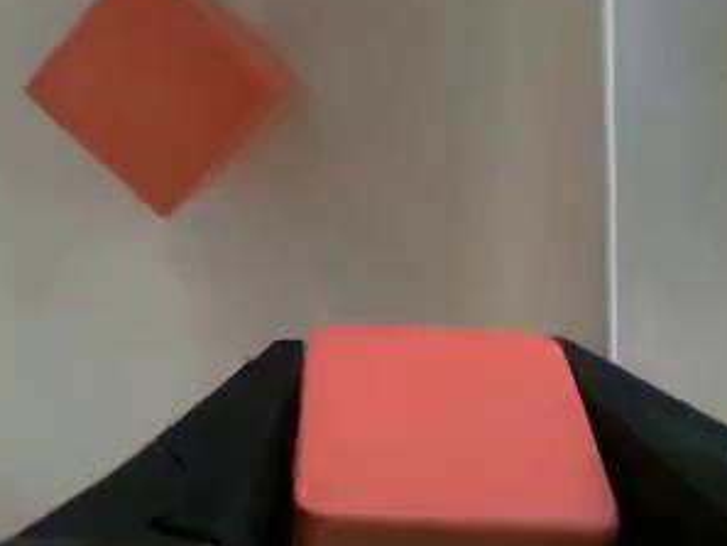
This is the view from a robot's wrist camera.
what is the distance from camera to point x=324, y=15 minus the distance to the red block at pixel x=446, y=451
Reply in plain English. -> Seen from the camera, point x=324, y=15 lies further off than the red block at pixel x=446, y=451 by about 68 millimeters.
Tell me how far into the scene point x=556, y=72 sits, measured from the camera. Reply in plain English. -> The scene depth at point x=556, y=72 is 151 millimeters.
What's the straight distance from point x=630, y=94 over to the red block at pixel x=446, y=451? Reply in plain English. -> The distance from point x=630, y=94 to the red block at pixel x=446, y=451 is 100 millimeters.
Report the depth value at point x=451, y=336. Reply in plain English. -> The camera sees point x=451, y=336 at a depth of 93 millimeters.
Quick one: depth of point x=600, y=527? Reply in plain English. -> The range from the camera to point x=600, y=527 is 73 millimeters.
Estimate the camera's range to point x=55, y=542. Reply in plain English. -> Seen from the camera, point x=55, y=542 lies at a depth of 57 millimeters.
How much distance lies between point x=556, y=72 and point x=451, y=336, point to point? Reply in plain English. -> The segment joining point x=556, y=72 and point x=451, y=336 has a length of 78 millimeters.
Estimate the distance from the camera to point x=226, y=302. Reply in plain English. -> Point x=226, y=302 has a depth from the camera of 163 millimeters.
